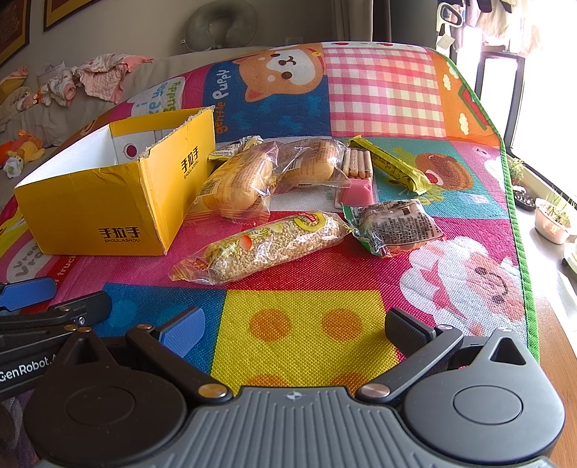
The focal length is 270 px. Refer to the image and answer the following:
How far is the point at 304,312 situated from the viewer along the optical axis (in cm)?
16.0

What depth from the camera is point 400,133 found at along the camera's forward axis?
1.290 feet

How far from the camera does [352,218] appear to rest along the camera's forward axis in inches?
9.33

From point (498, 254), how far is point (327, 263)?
161mm

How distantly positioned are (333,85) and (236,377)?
1.369ft

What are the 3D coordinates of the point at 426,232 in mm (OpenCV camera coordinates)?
(98, -2, 181)

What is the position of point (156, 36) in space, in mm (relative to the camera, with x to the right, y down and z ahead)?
(-649, -973, 981)

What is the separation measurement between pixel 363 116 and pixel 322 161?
0.643 ft

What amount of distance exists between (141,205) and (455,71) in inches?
21.54

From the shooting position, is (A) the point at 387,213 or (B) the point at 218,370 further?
(A) the point at 387,213

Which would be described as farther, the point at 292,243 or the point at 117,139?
the point at 117,139

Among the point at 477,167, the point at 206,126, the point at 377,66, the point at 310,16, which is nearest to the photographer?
the point at 206,126

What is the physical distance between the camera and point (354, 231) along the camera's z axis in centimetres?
20.4

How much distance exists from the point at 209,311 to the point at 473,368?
145 millimetres

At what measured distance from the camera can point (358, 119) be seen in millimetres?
393

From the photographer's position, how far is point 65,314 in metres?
0.107

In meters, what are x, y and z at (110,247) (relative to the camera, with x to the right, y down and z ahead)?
(-0.147, 0.010, 0.194)

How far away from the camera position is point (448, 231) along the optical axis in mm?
225

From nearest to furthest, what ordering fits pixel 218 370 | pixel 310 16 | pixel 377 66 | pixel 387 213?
pixel 218 370 → pixel 387 213 → pixel 377 66 → pixel 310 16

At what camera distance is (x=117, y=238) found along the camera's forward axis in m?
0.189

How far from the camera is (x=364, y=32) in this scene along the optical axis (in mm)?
624

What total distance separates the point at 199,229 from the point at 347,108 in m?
0.301
